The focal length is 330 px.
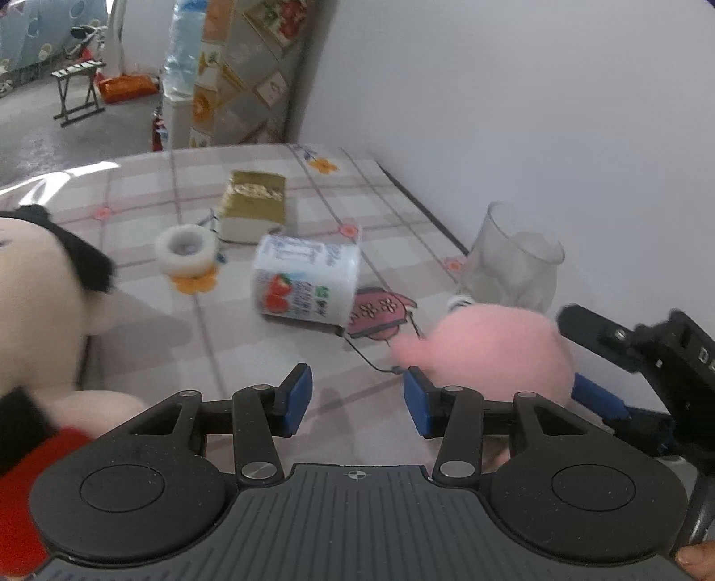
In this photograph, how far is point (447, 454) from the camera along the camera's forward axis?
0.224ft

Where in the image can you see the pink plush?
[492, 353]

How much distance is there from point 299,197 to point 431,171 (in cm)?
16.0

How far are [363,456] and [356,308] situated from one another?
0.107m

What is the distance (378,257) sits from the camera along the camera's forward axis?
28.9 centimetres

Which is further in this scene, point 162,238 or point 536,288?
point 536,288

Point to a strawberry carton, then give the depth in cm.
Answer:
(306,286), 18.6 cm

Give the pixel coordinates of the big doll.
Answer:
[40,313]

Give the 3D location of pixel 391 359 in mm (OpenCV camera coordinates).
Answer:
(21, 42, 219)

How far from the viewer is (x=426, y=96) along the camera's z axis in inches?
13.64

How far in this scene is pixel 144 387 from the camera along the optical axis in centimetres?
15.4

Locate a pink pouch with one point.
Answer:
[380, 313]

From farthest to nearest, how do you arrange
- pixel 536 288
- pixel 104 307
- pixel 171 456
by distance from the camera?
pixel 536 288 > pixel 104 307 > pixel 171 456

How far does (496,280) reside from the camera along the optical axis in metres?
0.244

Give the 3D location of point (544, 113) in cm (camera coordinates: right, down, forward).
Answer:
(16.8, -16.5, 23.6)

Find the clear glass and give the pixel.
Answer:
[514, 259]

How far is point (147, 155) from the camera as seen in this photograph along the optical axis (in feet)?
0.984

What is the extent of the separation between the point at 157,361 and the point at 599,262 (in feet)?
1.085

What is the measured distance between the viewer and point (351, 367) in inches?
8.09

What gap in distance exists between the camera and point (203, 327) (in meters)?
0.192

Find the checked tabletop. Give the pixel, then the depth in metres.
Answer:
[148,188], 0.261 metres

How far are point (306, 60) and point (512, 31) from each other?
43.2 centimetres

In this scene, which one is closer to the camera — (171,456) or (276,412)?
(171,456)
